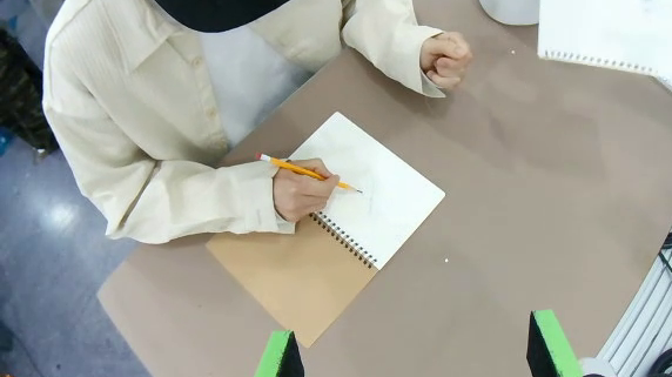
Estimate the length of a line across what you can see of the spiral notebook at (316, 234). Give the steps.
Actual size ≈ 27.9 cm
Endpoints: (255, 298), (393, 154)
Apparent size = sqrt((393 - 255)^2 + (298 - 154)^2) = 199 px
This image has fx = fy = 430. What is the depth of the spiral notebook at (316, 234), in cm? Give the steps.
Depth = focal length * actual size / apparent size = 430 * 27.9 / 199 = 60.3 cm
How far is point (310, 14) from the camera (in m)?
0.592
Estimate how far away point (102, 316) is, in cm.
137.8
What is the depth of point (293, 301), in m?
0.545
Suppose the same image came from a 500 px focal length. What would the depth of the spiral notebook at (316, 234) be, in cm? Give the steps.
Depth = focal length * actual size / apparent size = 500 * 27.9 / 199 = 70.1 cm
